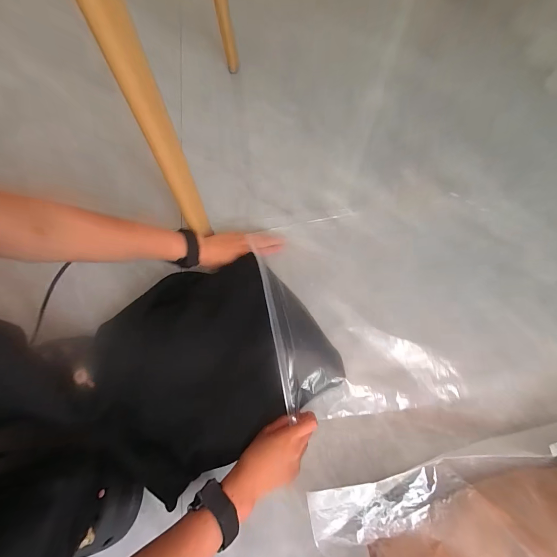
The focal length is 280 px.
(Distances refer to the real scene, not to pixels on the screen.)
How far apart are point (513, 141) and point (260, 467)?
1.036 meters

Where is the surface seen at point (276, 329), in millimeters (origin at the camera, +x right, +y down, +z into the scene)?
(-3, 75, 413)

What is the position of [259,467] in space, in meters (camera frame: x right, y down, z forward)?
(-0.022, 0.222, 0.331)

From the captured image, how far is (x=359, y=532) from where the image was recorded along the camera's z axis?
0.302 meters

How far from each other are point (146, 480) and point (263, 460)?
0.152 m

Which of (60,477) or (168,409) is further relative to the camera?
(168,409)

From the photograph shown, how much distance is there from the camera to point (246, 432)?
381mm

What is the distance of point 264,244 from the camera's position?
1.669 feet

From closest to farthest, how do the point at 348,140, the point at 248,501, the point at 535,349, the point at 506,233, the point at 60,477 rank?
the point at 60,477, the point at 248,501, the point at 535,349, the point at 506,233, the point at 348,140

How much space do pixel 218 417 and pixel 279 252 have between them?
27.9 cm

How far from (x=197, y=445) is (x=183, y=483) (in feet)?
0.185

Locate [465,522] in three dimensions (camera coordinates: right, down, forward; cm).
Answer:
(20.2, 26.3, 30.4)

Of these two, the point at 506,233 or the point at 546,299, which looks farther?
the point at 506,233

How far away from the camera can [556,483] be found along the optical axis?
333mm

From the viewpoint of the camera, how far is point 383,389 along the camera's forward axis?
41.4 cm

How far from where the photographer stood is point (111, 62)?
0.818 ft

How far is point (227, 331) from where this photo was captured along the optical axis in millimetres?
418

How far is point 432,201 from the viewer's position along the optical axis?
0.566 meters

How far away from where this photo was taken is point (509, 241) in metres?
0.525

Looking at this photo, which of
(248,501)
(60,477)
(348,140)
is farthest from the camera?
(348,140)

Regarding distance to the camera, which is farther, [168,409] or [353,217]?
[353,217]

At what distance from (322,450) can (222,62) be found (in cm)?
86.9

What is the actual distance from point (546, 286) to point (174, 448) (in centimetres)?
64.3
